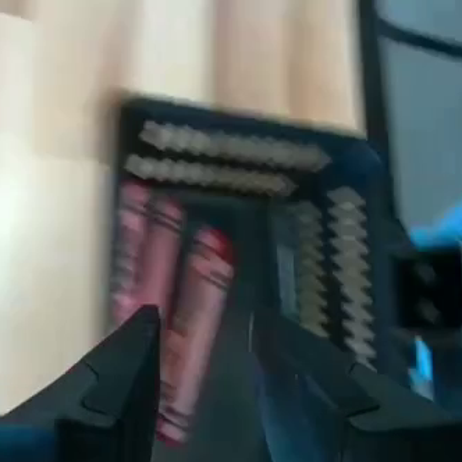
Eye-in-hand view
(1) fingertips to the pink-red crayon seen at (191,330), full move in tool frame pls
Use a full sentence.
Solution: Relative to the gripper's fingertips, the pink-red crayon seen at (191,330) is positioned 0.1 cm left, 4.1 cm down and 7.0 cm forward.
